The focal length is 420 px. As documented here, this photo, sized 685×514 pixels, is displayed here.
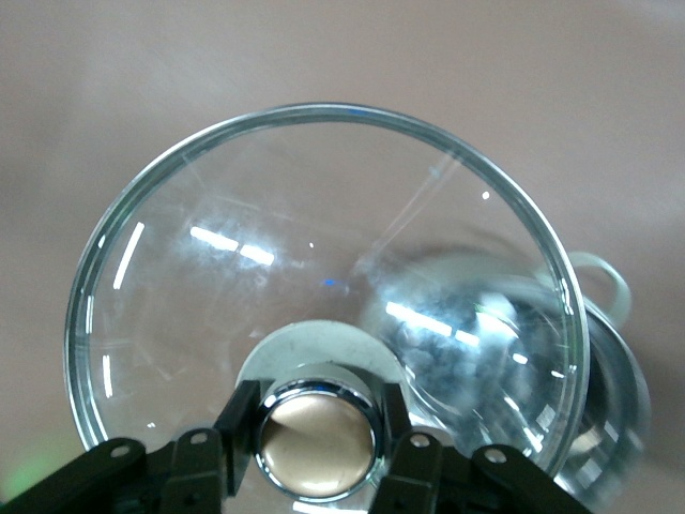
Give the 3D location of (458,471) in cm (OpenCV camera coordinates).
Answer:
(3.0, 5.6, 10.9)

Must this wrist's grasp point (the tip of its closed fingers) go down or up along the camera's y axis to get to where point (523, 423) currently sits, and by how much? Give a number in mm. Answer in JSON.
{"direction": "down", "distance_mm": 25}

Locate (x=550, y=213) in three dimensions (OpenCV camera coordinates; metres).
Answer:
(0.218, -0.051, 0.439)

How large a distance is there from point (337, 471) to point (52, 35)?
547 millimetres

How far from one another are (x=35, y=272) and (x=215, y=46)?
1.131 ft

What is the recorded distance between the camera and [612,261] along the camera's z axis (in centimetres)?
44.1

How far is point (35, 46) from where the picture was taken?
455mm

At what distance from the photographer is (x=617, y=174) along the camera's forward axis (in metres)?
0.427

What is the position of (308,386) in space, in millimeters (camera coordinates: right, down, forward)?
(-13, 43, 145)

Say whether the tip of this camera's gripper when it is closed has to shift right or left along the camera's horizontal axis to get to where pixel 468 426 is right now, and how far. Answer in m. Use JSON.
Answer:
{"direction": "right", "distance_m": 0.080}

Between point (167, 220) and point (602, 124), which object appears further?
point (602, 124)

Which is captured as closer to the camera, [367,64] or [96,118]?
[367,64]

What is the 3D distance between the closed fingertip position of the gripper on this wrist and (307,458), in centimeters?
2.2

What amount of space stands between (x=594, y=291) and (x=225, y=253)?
39.8cm

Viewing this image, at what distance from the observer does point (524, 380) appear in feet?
0.750

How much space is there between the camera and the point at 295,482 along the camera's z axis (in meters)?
0.143

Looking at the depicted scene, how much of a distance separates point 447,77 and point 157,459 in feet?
1.399

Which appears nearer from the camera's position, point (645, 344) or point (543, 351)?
point (543, 351)

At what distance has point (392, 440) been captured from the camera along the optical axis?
12.3 cm

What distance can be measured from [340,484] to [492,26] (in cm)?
44.1

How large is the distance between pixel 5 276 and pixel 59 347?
0.350 ft

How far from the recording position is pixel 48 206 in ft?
1.588

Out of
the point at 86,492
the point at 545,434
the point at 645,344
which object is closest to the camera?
the point at 86,492

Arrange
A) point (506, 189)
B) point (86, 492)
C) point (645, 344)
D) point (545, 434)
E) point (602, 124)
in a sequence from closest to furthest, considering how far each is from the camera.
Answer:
point (86, 492), point (506, 189), point (545, 434), point (602, 124), point (645, 344)

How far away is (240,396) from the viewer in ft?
0.473

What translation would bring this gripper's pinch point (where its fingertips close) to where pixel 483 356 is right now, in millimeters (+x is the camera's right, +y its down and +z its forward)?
(91, -7, 79)

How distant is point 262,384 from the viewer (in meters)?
0.164
